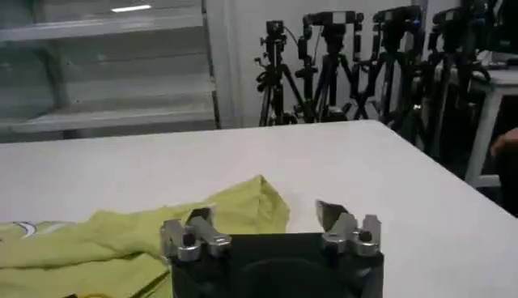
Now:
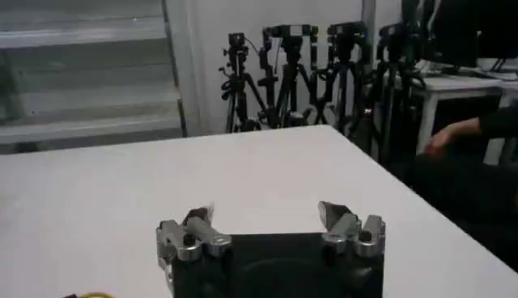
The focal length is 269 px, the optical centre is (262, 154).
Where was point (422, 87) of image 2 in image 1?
[486, 80]
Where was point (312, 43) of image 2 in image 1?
[355, 31]
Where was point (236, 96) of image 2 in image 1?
[272, 88]
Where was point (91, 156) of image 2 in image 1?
[122, 145]
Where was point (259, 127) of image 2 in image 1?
[295, 121]
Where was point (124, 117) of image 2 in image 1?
[159, 108]
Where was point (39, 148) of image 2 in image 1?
[79, 136]
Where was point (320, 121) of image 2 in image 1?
[361, 117]
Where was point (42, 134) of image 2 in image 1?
[83, 121]
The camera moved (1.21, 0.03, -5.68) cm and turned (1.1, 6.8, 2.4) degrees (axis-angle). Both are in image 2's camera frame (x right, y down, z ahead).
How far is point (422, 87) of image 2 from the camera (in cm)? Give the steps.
In image 1: (486, 80)
Lens distortion: small
With the camera's turn undone = (486, 80) rotated by (-1.1, -6.8, -2.4) degrees = (433, 84)
Parallax in x = 433 - 422 = 11 px
Pixels from centre = 433 - 262 = 171 px
Depth = (focal length * move right - pixels from centre * move ahead) / parallax = (269 * 1.21 - 171 * (-5.68)) / 11 = (325.49 - (-971.28)) / 11 = 1296.77 / 11 = 117.9 cm
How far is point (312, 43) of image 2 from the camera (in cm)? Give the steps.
In image 1: (355, 31)
Lens distortion: small
With the camera's turn undone = (355, 31) rotated by (-1.1, -6.8, -2.4) degrees = (315, 38)
Parallax in y = 38 - 43 = -5 px, too small to triangulate
Depth: about 135.1 cm
